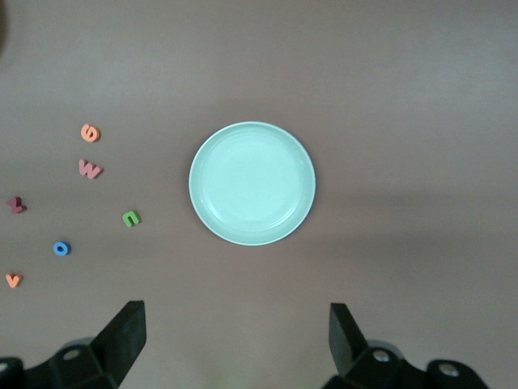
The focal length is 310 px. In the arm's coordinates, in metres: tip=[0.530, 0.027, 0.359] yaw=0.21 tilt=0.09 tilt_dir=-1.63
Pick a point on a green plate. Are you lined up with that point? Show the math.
Green plate: pixel (252, 184)
Spot straight below the gripper: (257, 187)
Gap right in the image ≈ -0.008 m
Gap up in the image ≈ 0.007 m
Image right, in the arm's axes = (cos(yaw), sin(yaw)) = (cos(0.21), sin(0.21)) = (0.978, 0.208)
Image up, in the arm's axes = (-sin(yaw), cos(yaw)) = (-0.208, 0.978)
Move = gap right * image right + gap up * image up = -0.008 * (0.978, 0.208) + 0.007 * (-0.208, 0.978) = (-0.009, 0.005) m
Target = tip + move = (0.530, 0.027) + (-0.009, 0.005) = (0.521, 0.032) m
Distance to move = sqrt((-0.009)^2 + 0.005^2) = 0.010 m
Lined up (within 0.02 m)? 0.010 < 0.02, so yes
